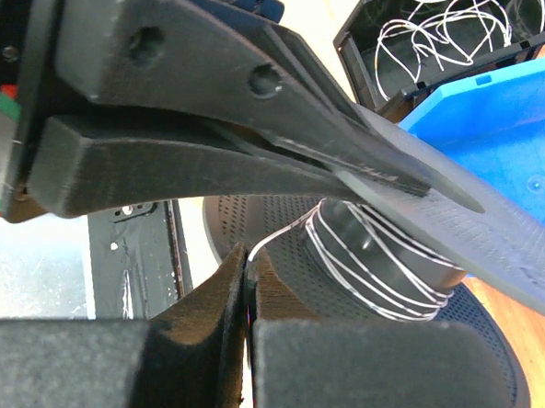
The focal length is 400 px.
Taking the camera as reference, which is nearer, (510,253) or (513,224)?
(510,253)

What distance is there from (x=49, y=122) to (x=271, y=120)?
51 mm

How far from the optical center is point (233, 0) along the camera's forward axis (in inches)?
4.40

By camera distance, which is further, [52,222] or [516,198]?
[52,222]

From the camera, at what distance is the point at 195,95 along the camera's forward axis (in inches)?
3.37

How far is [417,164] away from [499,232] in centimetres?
4.3

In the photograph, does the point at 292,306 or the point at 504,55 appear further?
the point at 504,55

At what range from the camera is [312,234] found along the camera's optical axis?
203 millimetres

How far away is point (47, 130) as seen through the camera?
7.7 cm

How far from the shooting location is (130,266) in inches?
19.61

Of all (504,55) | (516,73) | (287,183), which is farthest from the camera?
(504,55)

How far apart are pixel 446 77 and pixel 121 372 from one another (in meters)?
0.381

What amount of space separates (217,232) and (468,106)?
26.5 centimetres

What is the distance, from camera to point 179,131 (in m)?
0.095

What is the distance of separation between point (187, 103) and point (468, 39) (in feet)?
1.437

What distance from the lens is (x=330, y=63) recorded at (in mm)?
476

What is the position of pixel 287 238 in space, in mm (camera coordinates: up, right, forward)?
(-18, 8, 205)

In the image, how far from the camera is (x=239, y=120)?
98 millimetres

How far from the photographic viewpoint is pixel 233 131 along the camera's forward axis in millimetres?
107

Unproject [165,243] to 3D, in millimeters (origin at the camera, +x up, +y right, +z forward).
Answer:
(-49, -134, 493)

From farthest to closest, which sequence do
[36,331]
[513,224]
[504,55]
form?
[504,55], [513,224], [36,331]

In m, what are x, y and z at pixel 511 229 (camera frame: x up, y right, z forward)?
(-0.011, 0.100, 0.166)

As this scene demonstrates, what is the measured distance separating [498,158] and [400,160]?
32.4cm
